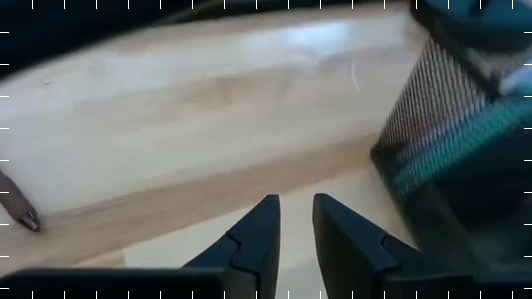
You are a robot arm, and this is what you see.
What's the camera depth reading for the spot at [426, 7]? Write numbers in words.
three hundred sixty-eight millimetres
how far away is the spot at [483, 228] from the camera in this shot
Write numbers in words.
one hundred ninety-four millimetres
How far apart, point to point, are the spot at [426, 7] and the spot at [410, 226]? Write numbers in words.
two hundred ninety-two millimetres
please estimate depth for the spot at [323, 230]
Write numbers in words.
ninety-one millimetres
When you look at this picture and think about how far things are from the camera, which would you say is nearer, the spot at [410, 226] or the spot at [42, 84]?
the spot at [410, 226]
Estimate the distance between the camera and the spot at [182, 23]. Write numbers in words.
three hundred twenty-two millimetres
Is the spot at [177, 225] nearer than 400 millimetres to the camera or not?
yes
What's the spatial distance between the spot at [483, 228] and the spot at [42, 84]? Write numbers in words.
three hundred twenty-six millimetres
